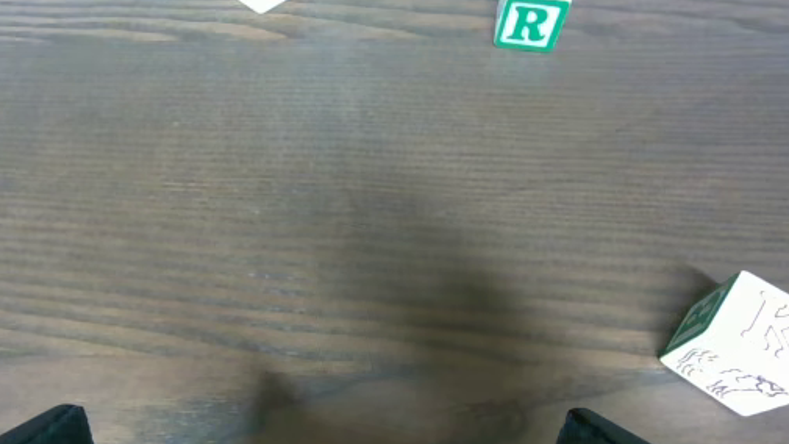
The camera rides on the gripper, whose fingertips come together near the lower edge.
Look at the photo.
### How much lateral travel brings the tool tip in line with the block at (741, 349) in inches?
5.1 to the right

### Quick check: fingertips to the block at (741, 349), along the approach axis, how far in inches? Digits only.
2.2

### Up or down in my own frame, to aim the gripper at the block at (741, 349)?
down

